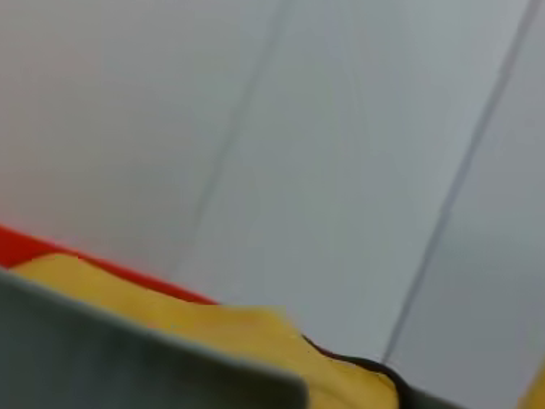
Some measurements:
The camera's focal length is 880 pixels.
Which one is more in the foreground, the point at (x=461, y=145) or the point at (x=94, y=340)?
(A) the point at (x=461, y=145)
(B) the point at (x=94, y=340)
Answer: B
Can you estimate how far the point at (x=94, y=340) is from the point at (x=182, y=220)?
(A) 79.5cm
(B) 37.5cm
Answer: B
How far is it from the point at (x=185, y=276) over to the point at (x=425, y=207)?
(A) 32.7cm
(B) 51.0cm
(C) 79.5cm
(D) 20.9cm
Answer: A
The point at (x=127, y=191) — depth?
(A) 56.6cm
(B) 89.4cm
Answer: A
